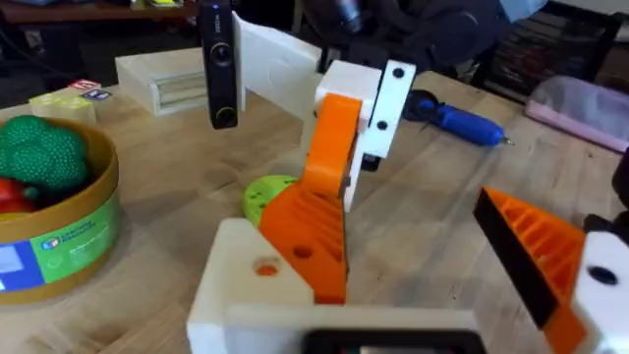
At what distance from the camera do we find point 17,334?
10.52 inches

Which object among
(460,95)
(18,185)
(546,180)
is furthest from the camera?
(460,95)

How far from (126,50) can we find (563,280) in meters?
3.50

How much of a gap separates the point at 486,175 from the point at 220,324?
57.6 centimetres

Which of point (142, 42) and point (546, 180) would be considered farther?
point (142, 42)

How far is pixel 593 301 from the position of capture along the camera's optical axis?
4.06 inches

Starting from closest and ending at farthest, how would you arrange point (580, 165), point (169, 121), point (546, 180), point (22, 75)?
1. point (169, 121)
2. point (546, 180)
3. point (580, 165)
4. point (22, 75)

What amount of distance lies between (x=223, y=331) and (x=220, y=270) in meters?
0.02

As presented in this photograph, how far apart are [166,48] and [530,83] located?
9.381 feet

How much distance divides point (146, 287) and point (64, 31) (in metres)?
1.39

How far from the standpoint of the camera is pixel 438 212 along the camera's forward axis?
472mm

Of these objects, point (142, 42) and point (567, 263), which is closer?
point (567, 263)

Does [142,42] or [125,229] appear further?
[142,42]

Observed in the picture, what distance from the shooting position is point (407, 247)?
411 mm

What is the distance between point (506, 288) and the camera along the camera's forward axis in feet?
1.26

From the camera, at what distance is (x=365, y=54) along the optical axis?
23.3cm

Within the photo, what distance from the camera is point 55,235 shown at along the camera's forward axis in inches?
9.90

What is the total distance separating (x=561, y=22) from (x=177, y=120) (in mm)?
1879

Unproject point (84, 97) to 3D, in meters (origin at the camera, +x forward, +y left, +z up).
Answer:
(0.505, 0.322, 0.117)

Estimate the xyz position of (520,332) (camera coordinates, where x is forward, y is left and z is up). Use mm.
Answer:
(342, -199, -145)

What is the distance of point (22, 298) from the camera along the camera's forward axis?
0.897ft

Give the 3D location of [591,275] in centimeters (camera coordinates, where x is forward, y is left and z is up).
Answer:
(11.3, -8.8, -3.0)

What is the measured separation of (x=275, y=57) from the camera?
29.2 centimetres
